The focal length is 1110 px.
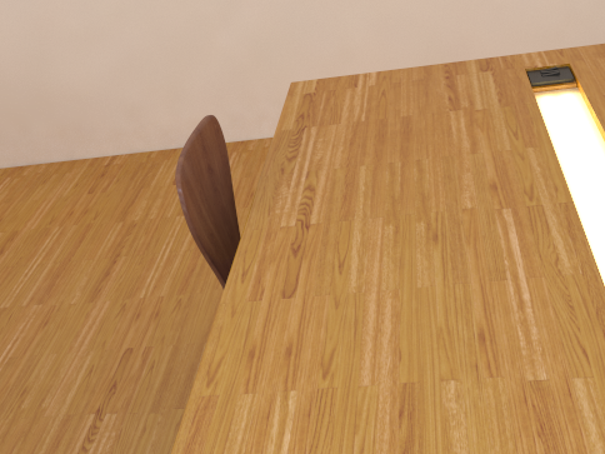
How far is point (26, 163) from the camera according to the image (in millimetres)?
4281

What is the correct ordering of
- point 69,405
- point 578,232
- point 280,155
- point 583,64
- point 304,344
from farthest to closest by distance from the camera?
point 69,405 > point 583,64 > point 280,155 > point 578,232 > point 304,344

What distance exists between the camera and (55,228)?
3.61m

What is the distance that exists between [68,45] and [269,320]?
2793mm

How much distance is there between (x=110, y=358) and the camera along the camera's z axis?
9.04ft

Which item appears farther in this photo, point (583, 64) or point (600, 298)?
point (583, 64)

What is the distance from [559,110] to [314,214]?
0.63m

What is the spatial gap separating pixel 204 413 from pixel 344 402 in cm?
17

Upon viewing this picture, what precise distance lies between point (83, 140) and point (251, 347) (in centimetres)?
290

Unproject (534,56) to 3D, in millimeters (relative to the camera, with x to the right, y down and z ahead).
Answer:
(511, -377, 2477)

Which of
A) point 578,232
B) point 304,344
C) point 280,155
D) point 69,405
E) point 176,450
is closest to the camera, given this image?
point 176,450

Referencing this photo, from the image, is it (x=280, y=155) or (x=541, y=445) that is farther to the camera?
(x=280, y=155)

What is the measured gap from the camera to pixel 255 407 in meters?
1.33

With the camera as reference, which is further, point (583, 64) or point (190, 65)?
point (190, 65)

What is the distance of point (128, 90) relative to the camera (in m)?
4.12

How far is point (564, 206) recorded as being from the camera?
173 cm

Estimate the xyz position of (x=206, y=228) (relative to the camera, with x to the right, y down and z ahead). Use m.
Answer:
(-0.17, 0.00, 1.96)

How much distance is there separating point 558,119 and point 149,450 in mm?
1079

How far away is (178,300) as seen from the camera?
2996 millimetres

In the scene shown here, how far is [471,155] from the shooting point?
198 cm

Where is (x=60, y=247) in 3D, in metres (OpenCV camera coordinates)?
(-0.76, 0.06, 3.46)

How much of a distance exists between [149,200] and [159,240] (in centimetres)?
36

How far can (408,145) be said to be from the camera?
2.08 metres
